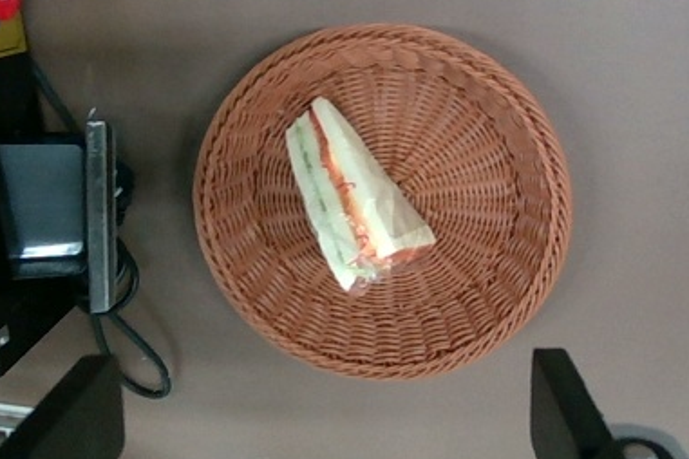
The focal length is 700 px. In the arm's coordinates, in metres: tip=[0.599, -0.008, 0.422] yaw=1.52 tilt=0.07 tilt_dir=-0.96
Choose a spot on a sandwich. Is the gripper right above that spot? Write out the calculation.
Sandwich: pixel (368, 226)
Spot straight below the gripper: (428, 87)
Offset right in the image ≈ -0.039 m
Offset up in the image ≈ -0.081 m
Image right, in the arm's axes = (cos(yaw), sin(yaw)) = (cos(1.52), sin(1.52)) = (0.051, 0.999)
Image up, in the arm's axes = (-sin(yaw), cos(yaw)) = (-0.999, 0.051)
Move = offset right × image right + offset up × image up = -0.039 × (0.051, 0.999) + (-0.081) × (-0.999, 0.051) = (0.079, -0.043) m
Goal = tip + move = (0.599, -0.008) + (0.079, -0.043) = (0.678, -0.051) m
Length of the move = √(0.079² + (-0.043)²) = 0.090 m
Lined up (within 0.02 m)? 0.090 ≥ 0.02, so no
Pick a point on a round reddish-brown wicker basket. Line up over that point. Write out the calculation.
Round reddish-brown wicker basket: pixel (447, 121)
Spot straight below the gripper: (428, 87)
Offset right in the image ≈ 0.014 m
Offset up in the image ≈ -0.027 m
Image right, in the arm's axes = (cos(yaw), sin(yaw)) = (cos(1.52), sin(1.52)) = (0.051, 0.999)
Image up, in the arm's axes = (-sin(yaw), cos(yaw)) = (-0.999, 0.051)
Move = offset right × image right + offset up × image up = 0.014 × (0.051, 0.999) + (-0.027) × (-0.999, 0.051) = (0.028, 0.013) m
Goal = tip + move = (0.599, -0.008) + (0.028, 0.013) = (0.627, 0.005) m
Length of the move = √(0.028² + 0.013²) = 0.031 m
Lined up already (within 0.02 m)? 0.031 ≥ 0.02, so no
